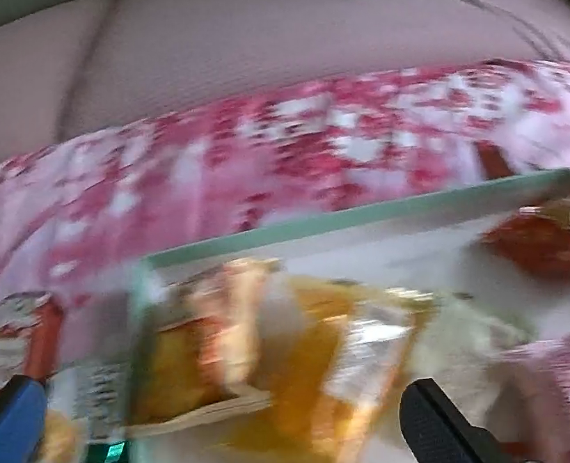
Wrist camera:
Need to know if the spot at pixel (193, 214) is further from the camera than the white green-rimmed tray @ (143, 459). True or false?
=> True
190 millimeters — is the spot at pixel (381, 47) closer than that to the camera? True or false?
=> False
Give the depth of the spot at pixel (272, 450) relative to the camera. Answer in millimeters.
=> 160 millimeters
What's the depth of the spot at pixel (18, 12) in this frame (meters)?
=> 0.703 meters
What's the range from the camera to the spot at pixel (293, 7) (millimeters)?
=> 454 millimeters
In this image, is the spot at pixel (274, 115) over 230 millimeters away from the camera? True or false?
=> True
